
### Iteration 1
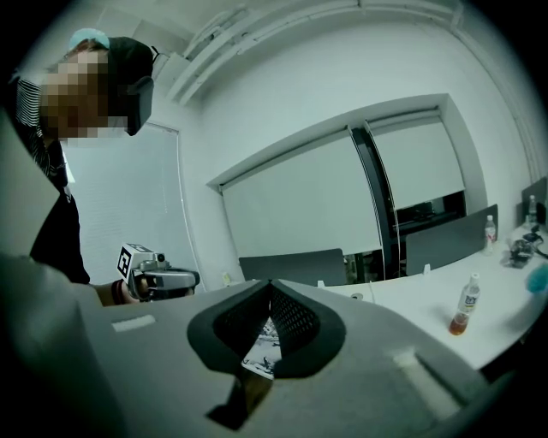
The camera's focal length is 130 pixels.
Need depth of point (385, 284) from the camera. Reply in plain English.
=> About 52.0 centimeters from the camera.
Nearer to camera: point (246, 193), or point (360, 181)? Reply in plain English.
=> The closer one is point (360, 181).
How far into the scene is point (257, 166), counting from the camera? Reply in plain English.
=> 107.7 centimeters or so.

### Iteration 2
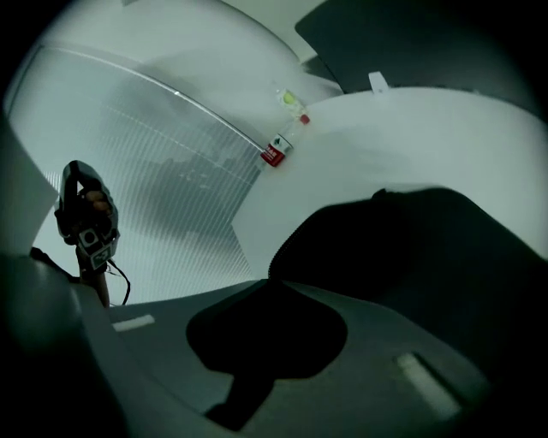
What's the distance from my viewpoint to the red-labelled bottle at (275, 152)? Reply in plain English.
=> Approximately 37.3 centimeters.
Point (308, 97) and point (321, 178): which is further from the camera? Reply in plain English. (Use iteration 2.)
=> The farther one is point (308, 97).
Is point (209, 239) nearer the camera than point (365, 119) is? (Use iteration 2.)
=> no
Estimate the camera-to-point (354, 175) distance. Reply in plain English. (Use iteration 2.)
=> Maybe 18.9 centimeters.
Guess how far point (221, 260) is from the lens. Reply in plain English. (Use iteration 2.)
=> Roughly 63.0 centimeters from the viewpoint.
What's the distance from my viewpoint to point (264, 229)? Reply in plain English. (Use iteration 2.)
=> About 31.4 centimeters from the camera.
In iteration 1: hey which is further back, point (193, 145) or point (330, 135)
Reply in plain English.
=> My answer is point (193, 145).
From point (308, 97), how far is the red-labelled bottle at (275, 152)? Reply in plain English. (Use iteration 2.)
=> They're about 30.2 centimeters apart.
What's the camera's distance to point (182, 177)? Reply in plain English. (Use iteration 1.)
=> Looks like 101.1 centimeters.
